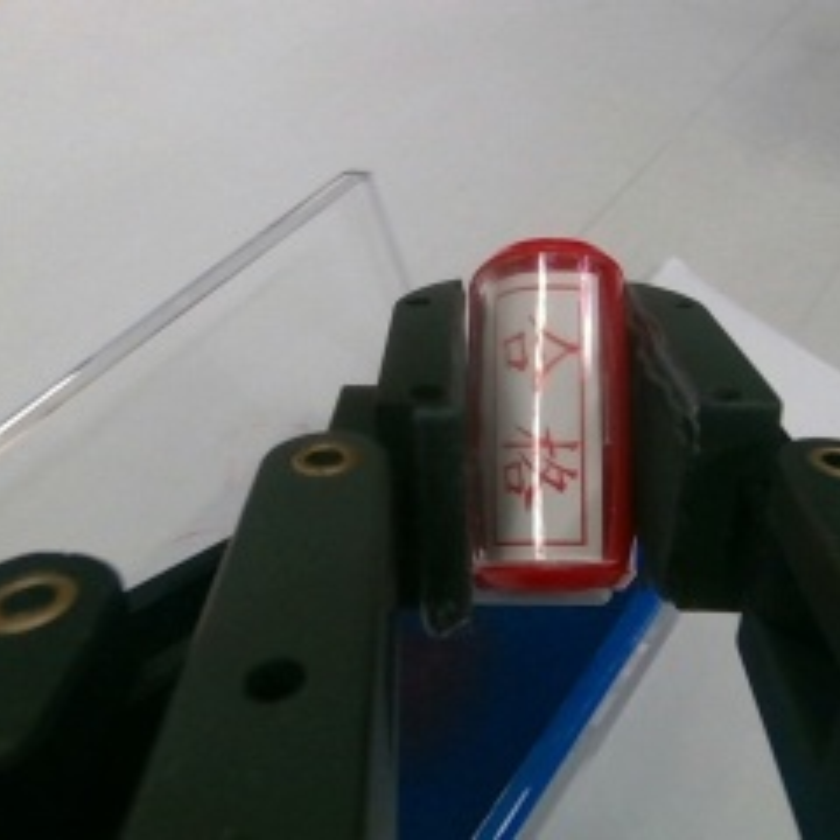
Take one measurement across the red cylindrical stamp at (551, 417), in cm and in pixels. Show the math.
True span ≈ 4.8 cm
Edges: (551, 239), (551, 589)
Span in pixels = 589 - 239 = 350 px
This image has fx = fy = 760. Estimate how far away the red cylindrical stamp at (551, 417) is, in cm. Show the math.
Distance from the camera = focal length · true span / span in pixels = 760 · 4.8 / 350 = 10.4 cm
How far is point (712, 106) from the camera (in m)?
0.36
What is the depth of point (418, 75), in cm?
35.6
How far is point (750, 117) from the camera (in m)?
0.36
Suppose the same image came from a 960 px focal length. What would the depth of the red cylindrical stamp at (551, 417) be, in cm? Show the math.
Distance from the camera = focal length · true span / span in pixels = 960 · 4.8 / 350 = 13.2 cm
